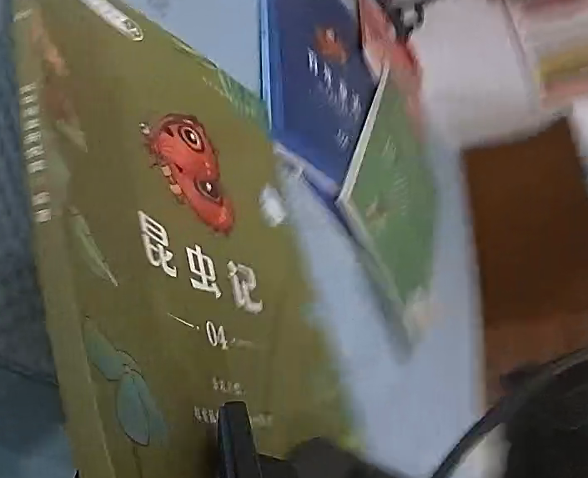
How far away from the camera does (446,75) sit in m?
0.825

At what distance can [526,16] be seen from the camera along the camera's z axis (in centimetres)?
73.8

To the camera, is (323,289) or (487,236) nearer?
(323,289)

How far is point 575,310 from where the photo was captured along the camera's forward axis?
0.712m

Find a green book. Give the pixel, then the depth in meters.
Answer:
(399,195), 0.407 meters

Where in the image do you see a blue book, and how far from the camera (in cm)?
[309,70], 33.3 cm

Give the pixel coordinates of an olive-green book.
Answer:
[160, 263]

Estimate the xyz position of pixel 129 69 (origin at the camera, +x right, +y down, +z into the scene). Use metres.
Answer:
(-0.052, -0.058, 0.159)

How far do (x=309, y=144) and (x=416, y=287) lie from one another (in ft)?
0.576

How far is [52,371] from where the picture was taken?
0.136 meters

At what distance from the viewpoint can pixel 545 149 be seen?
2.858 feet

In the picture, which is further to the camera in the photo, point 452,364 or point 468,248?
point 468,248

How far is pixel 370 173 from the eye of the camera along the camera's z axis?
359 mm

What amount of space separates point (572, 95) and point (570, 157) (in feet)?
0.386

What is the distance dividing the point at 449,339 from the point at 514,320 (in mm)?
290

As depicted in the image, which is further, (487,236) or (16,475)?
(487,236)

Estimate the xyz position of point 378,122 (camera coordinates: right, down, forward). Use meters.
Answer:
(0.068, -0.092, 0.398)

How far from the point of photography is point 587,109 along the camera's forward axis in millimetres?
844

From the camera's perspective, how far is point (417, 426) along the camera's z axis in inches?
16.31

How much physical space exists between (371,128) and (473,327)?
0.412m
